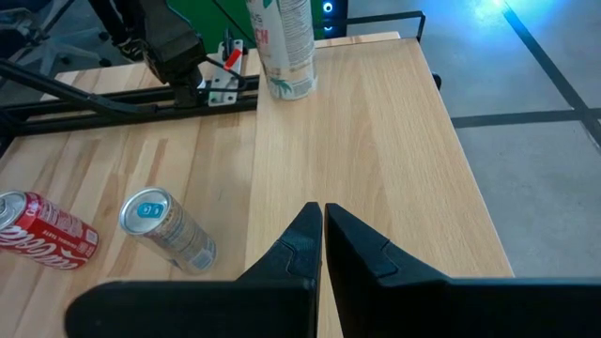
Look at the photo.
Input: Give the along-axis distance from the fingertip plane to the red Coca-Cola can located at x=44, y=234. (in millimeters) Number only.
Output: 203
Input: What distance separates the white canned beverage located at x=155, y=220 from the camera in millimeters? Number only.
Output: 291
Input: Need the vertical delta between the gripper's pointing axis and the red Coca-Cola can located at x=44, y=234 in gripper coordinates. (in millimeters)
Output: down by 140
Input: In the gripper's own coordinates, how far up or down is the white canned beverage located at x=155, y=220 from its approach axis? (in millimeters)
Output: down by 95
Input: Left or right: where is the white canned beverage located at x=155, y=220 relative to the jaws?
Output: left
